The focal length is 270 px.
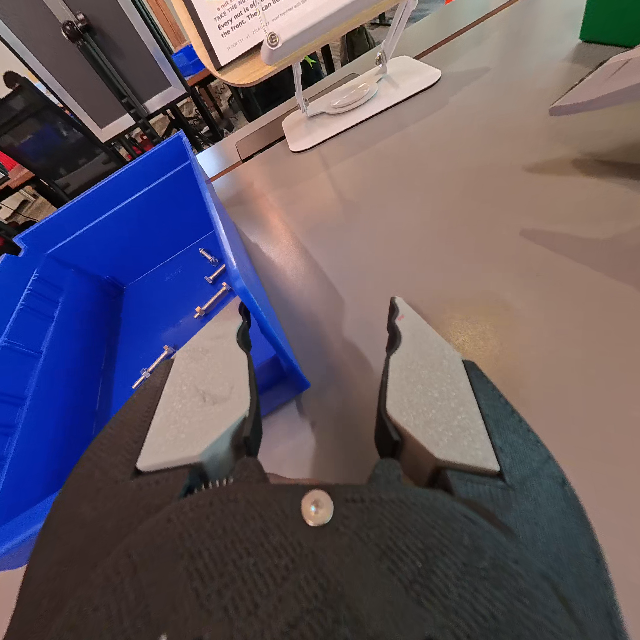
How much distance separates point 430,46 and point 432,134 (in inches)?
11.02

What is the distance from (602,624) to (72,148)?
2.39 meters

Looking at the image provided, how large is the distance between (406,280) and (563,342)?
0.319 feet

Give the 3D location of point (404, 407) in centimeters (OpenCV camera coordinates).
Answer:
(2.3, 2.4, 7.3)

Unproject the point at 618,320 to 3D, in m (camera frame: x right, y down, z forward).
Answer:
(0.157, 0.000, 0.141)

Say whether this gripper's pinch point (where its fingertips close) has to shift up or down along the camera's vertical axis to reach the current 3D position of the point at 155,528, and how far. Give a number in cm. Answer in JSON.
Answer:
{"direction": "down", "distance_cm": 5.1}

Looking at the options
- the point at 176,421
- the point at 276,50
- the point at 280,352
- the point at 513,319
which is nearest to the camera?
the point at 176,421

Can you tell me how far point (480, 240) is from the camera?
199mm

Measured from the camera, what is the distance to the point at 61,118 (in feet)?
4.74

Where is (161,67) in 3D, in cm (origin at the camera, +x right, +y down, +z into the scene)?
(-34.6, -55.0, 58.5)

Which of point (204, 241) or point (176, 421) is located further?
point (204, 241)

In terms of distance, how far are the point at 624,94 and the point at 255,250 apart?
27.8 centimetres

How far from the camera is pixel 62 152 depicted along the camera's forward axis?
5.173ft

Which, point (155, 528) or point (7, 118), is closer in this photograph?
point (155, 528)

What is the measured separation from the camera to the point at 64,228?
0.955ft

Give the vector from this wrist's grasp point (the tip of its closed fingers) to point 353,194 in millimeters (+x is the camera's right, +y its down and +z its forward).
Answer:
(37, -120, 135)

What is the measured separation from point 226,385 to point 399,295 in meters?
0.15

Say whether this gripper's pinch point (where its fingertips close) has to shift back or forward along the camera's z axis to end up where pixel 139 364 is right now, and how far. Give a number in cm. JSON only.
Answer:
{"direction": "forward", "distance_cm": 10.6}

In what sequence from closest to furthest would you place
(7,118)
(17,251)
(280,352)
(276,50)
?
(280,352)
(276,50)
(7,118)
(17,251)

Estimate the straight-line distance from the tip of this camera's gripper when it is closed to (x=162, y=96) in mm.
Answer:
774

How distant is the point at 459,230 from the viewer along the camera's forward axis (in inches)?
8.31

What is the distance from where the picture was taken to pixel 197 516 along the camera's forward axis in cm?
4.8

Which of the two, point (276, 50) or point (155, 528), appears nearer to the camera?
point (155, 528)

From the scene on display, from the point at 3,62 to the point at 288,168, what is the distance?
5192 mm

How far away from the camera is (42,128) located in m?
1.46

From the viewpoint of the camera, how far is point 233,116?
10.791ft

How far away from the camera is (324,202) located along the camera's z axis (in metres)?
0.30
